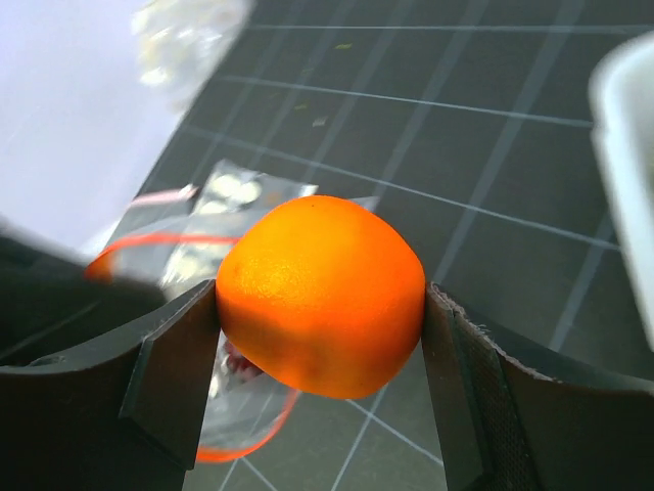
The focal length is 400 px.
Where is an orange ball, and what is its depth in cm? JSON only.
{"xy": [321, 286], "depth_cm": 11.4}
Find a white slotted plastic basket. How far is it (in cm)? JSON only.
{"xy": [623, 77], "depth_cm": 25.8}
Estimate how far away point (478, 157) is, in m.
0.40
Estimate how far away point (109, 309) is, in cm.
19.4
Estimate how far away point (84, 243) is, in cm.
69.2
